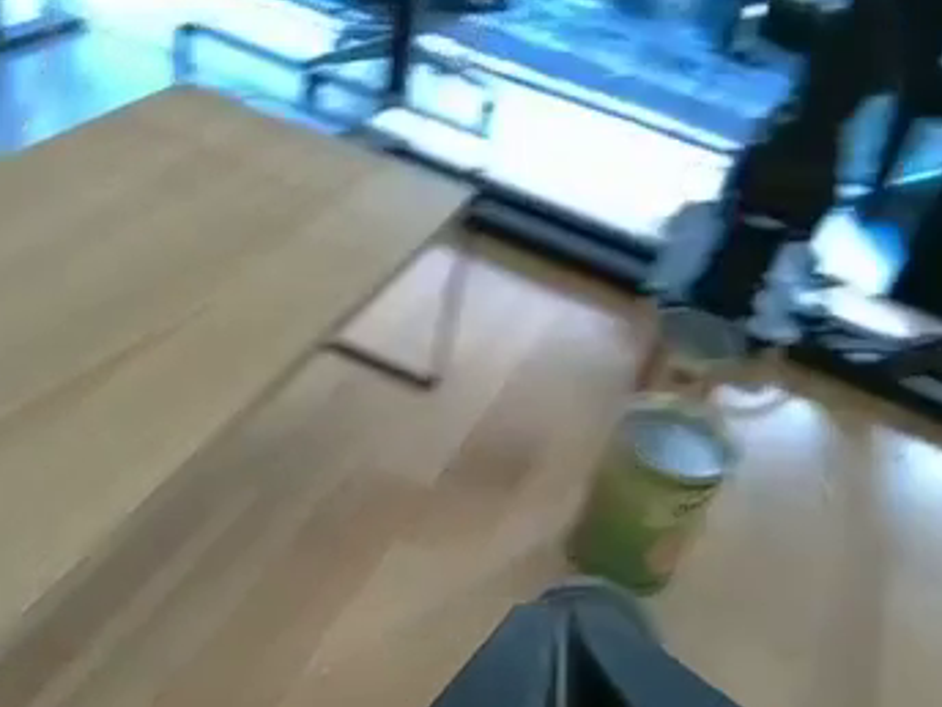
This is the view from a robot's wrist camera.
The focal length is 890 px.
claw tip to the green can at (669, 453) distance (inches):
14.1
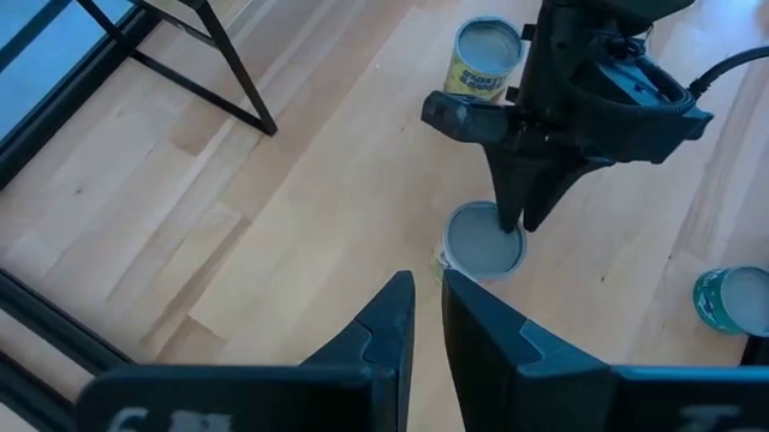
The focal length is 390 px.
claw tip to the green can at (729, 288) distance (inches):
15.5
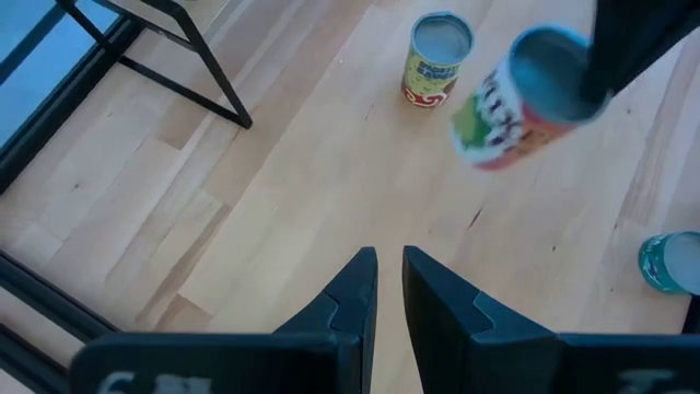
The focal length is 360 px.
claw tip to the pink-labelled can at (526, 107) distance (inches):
5.8
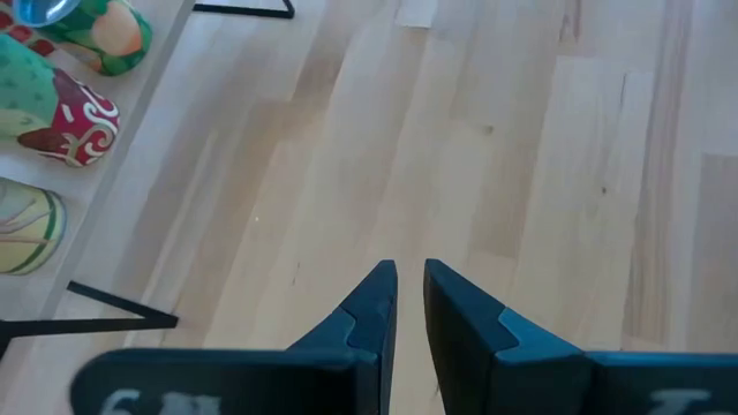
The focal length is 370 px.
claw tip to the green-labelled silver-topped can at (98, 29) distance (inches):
12.3
